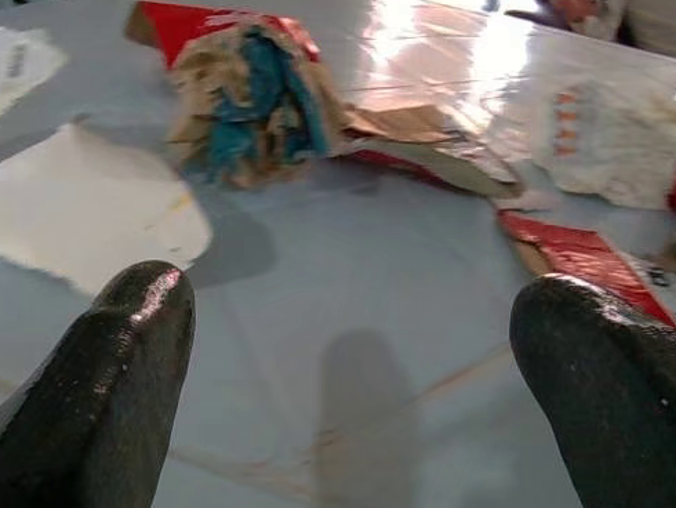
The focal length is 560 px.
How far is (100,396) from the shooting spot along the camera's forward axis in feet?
0.207

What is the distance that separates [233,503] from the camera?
136mm

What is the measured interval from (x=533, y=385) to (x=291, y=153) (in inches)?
6.16

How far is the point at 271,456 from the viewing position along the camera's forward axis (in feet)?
0.486

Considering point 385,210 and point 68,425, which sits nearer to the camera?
point 68,425

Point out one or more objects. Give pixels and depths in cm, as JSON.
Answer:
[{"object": "wrappers", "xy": [250, 109], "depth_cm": 23.3}]

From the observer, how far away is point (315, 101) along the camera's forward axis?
0.730ft

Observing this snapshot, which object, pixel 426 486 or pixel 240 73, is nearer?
pixel 426 486

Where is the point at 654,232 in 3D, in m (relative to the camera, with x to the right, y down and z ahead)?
(0.163, -0.011, 0.295)

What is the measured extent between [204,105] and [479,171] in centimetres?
13.1

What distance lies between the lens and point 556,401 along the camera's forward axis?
0.092 metres

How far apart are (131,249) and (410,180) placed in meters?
0.156

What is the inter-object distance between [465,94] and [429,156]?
19.8cm

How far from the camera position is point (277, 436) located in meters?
0.153

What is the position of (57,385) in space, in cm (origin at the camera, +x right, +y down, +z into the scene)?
(-3.2, 1.5, 6.3)

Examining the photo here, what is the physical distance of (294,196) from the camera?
0.831ft

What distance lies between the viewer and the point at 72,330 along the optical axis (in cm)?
7.4

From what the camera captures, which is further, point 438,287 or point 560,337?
point 438,287
